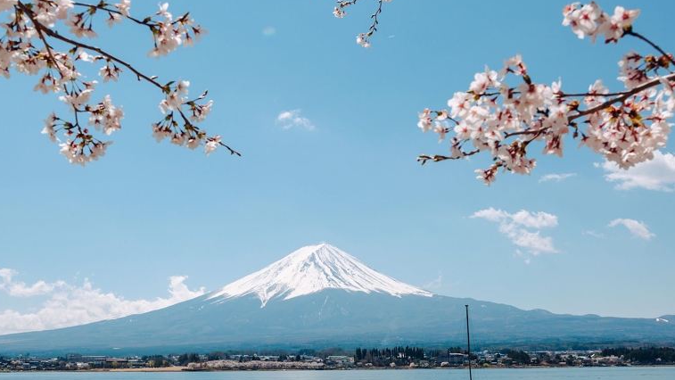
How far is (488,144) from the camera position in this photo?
9.94ft

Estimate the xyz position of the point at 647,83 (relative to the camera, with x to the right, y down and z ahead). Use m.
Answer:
(1.24, -0.42, 2.59)

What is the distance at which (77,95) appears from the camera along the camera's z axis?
11.9ft

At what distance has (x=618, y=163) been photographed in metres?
3.13

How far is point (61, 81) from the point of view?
3.57m

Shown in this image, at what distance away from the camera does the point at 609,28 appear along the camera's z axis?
2735 millimetres

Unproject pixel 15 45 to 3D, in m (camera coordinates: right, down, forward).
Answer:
(-1.65, -0.74, 3.20)

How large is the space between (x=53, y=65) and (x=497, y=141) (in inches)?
92.7

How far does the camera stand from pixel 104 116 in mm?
3700

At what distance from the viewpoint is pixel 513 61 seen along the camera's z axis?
291 cm

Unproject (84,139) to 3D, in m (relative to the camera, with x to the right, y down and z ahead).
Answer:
(-1.49, -0.29, 3.65)

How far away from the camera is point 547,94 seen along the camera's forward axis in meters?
2.85

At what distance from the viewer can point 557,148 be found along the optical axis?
2.94 meters

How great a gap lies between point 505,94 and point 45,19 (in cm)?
212

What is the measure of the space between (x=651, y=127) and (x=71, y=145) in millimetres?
3127

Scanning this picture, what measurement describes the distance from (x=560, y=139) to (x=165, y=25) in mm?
2080
